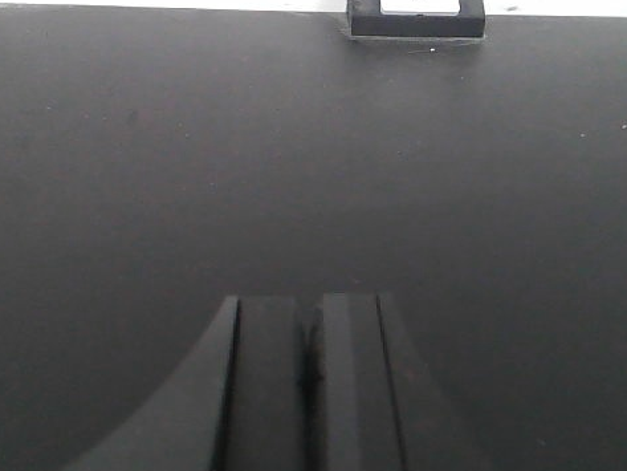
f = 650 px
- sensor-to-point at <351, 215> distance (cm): 41.9
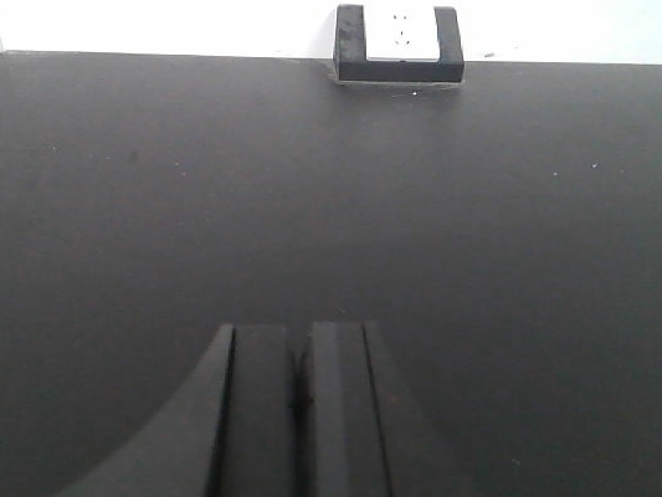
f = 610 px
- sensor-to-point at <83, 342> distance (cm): 33.2
